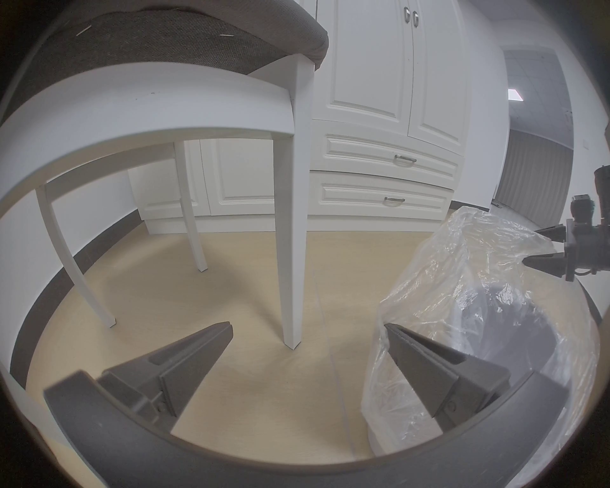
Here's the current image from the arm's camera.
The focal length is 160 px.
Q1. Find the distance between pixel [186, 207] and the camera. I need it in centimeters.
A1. 35.9

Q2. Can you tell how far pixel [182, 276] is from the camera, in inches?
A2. 17.3

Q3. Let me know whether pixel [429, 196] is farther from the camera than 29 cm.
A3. yes

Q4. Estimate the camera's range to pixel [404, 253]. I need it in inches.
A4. 23.9

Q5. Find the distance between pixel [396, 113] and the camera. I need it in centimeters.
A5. 47.8

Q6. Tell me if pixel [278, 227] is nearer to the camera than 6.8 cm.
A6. no

